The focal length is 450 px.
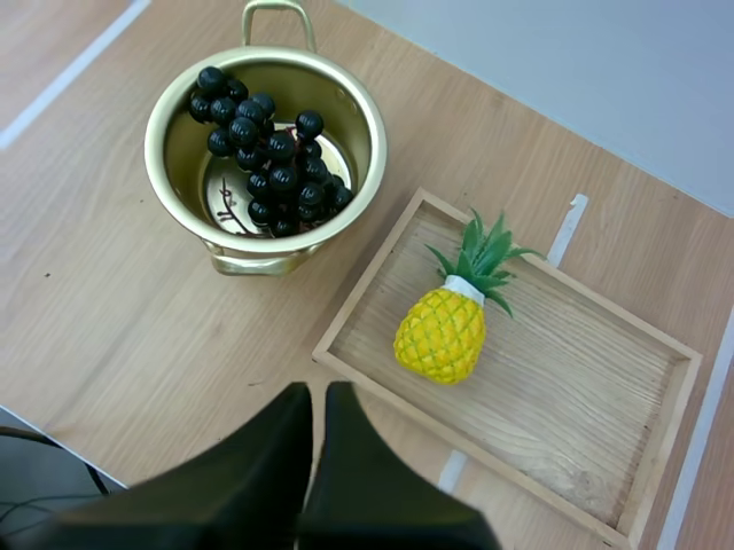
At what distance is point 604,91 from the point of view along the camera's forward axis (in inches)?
17.35

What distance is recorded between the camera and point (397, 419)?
0.337 meters

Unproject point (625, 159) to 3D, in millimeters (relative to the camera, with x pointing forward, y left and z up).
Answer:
(421, -245, 115)

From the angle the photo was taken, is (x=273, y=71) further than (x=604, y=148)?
No

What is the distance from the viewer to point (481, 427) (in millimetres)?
333

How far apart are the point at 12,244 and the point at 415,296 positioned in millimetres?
321

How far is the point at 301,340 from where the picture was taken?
346 millimetres

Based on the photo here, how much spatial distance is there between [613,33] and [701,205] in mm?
205

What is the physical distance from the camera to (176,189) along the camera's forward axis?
306 mm

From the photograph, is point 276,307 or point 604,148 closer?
point 276,307

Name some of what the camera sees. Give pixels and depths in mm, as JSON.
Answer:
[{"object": "pineapple", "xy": [442, 332], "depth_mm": 289}, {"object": "tray", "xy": [574, 391], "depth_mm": 347}, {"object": "pot", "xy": [176, 160], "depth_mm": 328}, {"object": "grapes", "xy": [262, 150], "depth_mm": 316}]

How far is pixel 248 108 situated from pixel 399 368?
8.59 inches

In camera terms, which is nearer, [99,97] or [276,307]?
[276,307]

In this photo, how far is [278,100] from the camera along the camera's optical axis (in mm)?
369

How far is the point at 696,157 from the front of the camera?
42.4 cm

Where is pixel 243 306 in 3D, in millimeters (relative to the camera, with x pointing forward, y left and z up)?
(350, 99, -21)

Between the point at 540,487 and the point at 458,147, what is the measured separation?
0.947ft

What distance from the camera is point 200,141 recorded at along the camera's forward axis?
354 millimetres
